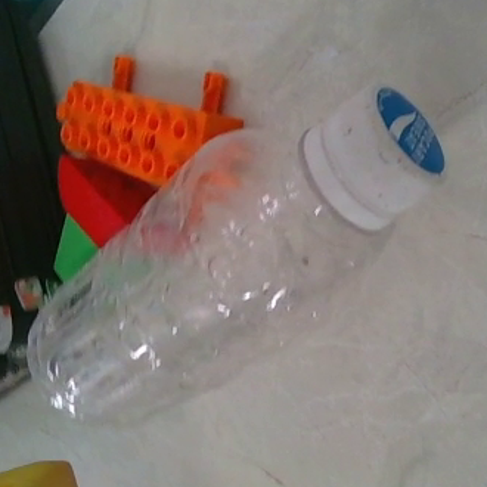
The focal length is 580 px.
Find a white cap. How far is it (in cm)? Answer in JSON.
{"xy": [375, 152], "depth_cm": 13.1}
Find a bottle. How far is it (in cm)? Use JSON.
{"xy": [225, 266], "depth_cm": 15.0}
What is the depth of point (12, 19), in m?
0.305
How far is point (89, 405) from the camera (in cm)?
20.3
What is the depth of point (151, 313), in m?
0.166
